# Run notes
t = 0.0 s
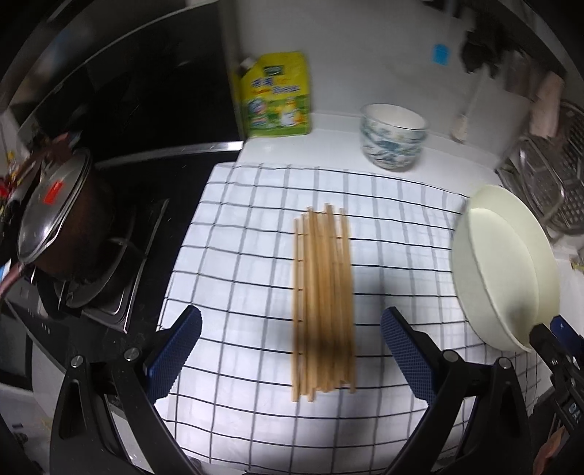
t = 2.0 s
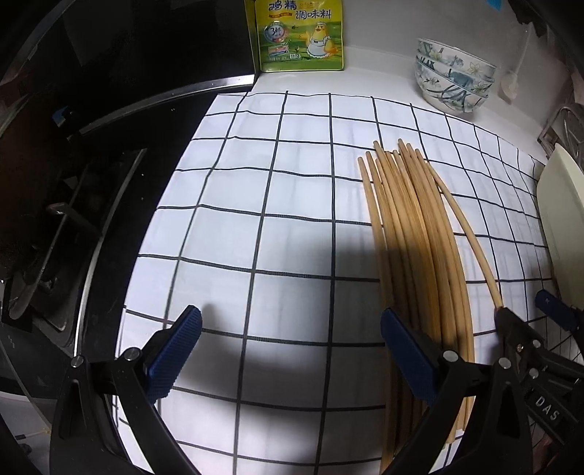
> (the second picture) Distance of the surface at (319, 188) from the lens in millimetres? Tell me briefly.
156 mm or so.
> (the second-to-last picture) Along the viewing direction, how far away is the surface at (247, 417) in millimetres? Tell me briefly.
It's about 193 mm away.
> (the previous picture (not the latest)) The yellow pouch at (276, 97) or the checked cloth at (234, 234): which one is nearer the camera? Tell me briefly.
the checked cloth
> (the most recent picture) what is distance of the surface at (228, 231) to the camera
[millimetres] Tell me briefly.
Around 139 mm.
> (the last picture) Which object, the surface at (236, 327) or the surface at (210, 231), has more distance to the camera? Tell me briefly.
Looks like the surface at (210, 231).
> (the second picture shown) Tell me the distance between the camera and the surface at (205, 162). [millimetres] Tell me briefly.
Maybe 165 mm.
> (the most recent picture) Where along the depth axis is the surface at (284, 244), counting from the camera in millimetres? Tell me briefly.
The depth is 138 mm.
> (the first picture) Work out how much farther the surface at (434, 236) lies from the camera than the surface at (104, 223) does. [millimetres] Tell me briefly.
It's 69 mm farther away.
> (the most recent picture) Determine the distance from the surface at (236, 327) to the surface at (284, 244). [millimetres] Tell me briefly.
It's about 58 mm.
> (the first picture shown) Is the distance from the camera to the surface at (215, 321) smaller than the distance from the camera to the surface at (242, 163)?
yes
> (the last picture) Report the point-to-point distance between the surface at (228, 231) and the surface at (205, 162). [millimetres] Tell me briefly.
Best guess: 71 mm.
